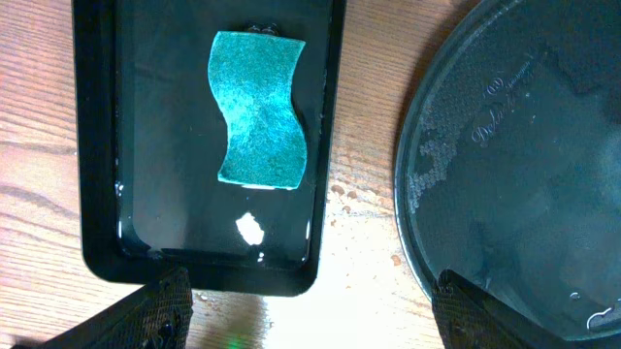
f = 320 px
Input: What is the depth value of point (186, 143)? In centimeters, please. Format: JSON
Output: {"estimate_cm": 26.8}
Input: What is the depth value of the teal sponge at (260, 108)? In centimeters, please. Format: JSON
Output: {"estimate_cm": 23.8}
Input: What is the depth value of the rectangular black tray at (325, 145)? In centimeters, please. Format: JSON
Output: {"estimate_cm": 25.1}
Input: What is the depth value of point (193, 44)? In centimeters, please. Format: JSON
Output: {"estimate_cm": 25.3}
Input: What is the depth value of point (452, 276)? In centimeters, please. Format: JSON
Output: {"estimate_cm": 8.6}
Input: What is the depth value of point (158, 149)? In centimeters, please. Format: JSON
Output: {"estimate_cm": 26.8}
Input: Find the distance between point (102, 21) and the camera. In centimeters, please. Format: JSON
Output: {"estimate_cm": 23.8}
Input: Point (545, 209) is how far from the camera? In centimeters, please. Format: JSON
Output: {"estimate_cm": 28.3}
